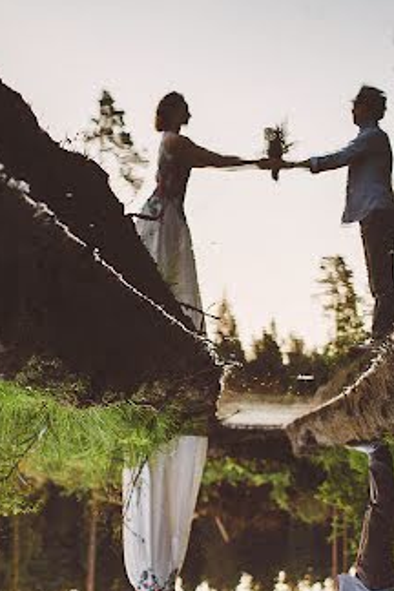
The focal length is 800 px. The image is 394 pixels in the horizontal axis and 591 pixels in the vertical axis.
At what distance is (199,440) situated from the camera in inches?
251

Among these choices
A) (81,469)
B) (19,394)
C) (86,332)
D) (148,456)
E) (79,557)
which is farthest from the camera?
(79,557)

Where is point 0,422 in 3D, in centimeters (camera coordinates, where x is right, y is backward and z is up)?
(-128, -522, -83)

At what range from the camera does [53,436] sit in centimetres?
560

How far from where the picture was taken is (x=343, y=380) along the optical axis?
8.11 metres

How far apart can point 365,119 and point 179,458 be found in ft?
9.65

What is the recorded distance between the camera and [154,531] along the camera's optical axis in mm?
5907

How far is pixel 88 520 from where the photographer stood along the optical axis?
47.0 ft

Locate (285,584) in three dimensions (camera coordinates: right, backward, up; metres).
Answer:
(1.56, -13.97, -5.11)

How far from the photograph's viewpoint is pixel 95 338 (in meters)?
3.68

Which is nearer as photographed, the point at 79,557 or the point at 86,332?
the point at 86,332

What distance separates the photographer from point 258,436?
1149 centimetres

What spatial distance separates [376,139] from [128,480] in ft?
10.5

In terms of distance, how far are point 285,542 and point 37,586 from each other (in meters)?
4.54

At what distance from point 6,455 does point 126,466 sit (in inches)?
35.6

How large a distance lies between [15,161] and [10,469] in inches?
105

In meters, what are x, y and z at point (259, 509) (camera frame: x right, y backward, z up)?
(1.10, -13.79, -3.74)

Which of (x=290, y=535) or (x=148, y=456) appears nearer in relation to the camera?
(x=148, y=456)

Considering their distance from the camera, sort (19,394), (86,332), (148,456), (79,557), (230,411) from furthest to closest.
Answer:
1. (79,557)
2. (230,411)
3. (148,456)
4. (19,394)
5. (86,332)

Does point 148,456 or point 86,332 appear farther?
point 148,456

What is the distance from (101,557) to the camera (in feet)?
49.3

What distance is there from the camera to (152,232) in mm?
6559

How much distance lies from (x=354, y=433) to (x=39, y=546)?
31.4 feet
